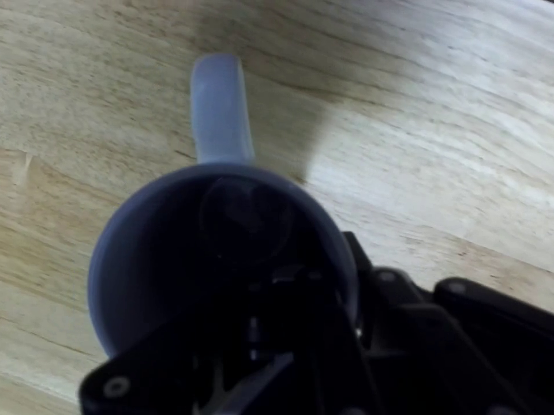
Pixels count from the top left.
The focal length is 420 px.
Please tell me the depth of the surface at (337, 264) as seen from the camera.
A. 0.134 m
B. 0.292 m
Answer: A
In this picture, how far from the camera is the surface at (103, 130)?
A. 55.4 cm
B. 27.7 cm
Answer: B
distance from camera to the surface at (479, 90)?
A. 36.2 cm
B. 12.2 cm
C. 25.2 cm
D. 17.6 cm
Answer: C
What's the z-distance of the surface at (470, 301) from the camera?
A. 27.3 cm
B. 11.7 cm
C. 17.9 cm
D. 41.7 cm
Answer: B
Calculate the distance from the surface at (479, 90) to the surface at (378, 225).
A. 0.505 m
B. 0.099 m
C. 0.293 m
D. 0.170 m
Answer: B
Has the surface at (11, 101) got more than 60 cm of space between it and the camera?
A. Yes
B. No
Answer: B
